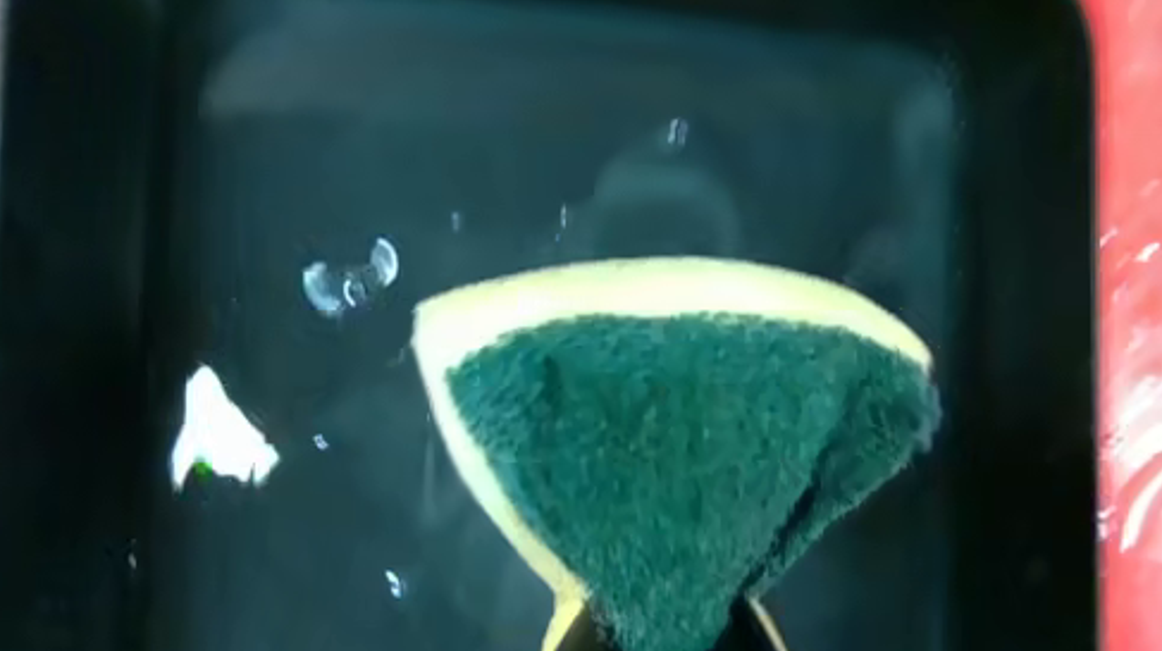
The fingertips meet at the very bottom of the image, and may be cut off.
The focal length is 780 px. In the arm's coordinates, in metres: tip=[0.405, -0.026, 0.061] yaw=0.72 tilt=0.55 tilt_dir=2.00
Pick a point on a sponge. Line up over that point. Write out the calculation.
Sponge: pixel (683, 475)
Spot straight below the gripper: (663, 633)
Error right in the picture ≈ -0.002 m
Error up in the picture ≈ 0.020 m
Picture right, in the arm's axes = (cos(yaw), sin(yaw)) = (cos(0.72), sin(0.72)) = (0.752, 0.659)
Picture up, in the arm's axes = (-sin(yaw), cos(yaw)) = (-0.659, 0.752)
Move = error right * picture right + error up * picture up = -0.002 * (0.752, 0.659) + 0.020 * (-0.659, 0.752) = (-0.015, 0.014) m
Goal = tip + move = (0.405, -0.026) + (-0.015, 0.014) = (0.390, -0.012) m
Length of the move = sqrt((-0.015)^2 + 0.014^2) = 0.021 m
Already lined up (within 0.02 m)? 0.021 >= 0.02, so no
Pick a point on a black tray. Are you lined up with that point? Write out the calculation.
Black tray: pixel (51, 406)
Spot straight below the gripper: (663, 633)
Error right in the picture ≈ -0.092 m
Error up in the picture ≈ 0.027 m
Picture right, in the arm's axes = (cos(yaw), sin(yaw)) = (cos(0.72), sin(0.72)) = (0.752, 0.659)
Picture up, in the arm's axes = (-sin(yaw), cos(yaw)) = (-0.659, 0.752)
Move = error right * picture right + error up * picture up = -0.092 * (0.752, 0.659) + 0.027 * (-0.659, 0.752) = (-0.087, -0.040) m
Goal = tip + move = (0.405, -0.026) + (-0.087, -0.040) = (0.318, -0.066) m
Length of the move = sqrt((-0.087)^2 + (-0.040)^2) = 0.096 m
Lined up (within 0.02 m)? 0.096 >= 0.02, so no
